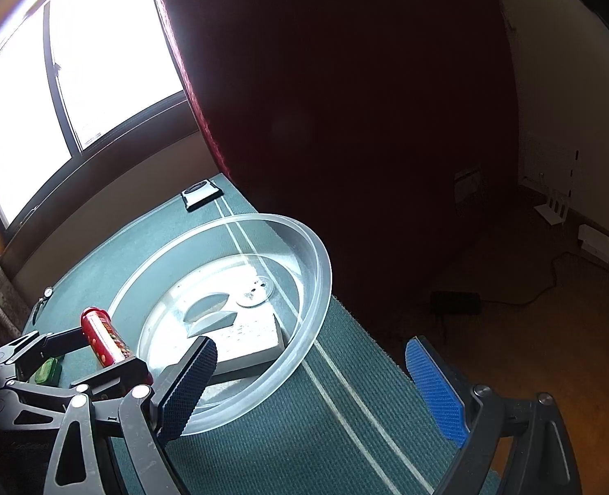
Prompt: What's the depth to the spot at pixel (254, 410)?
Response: It's 133 mm away.

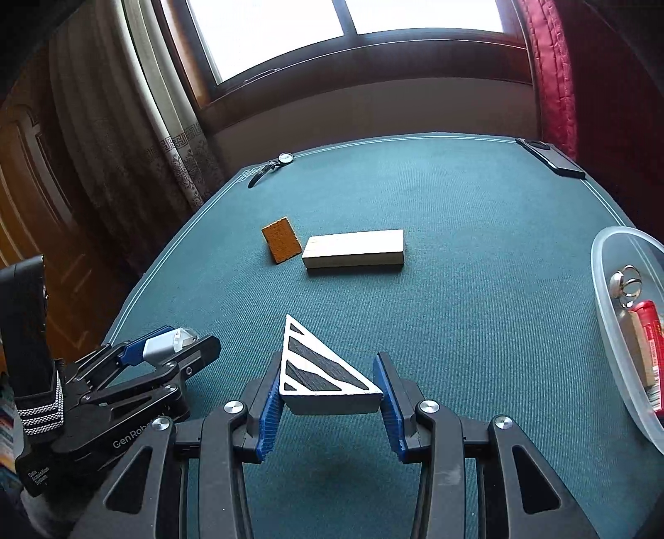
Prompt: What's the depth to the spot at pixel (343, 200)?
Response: It's 306 mm away.

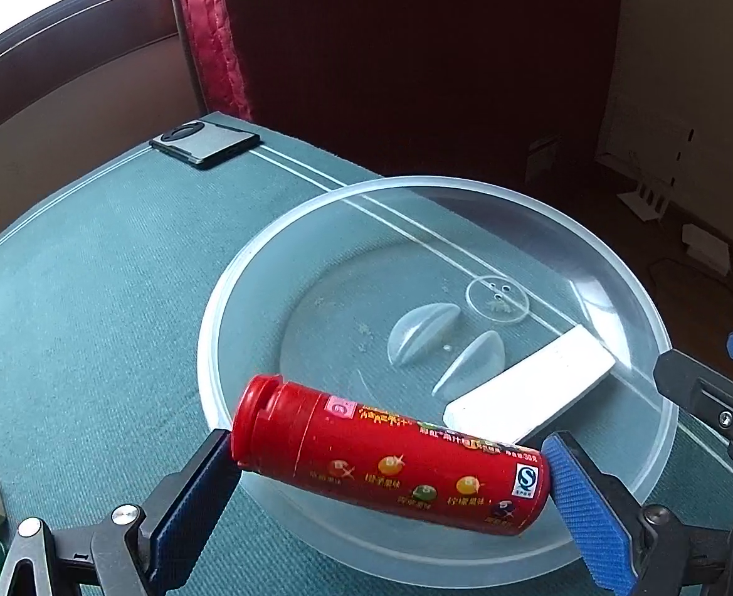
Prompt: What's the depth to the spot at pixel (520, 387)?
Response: It's 156 mm away.

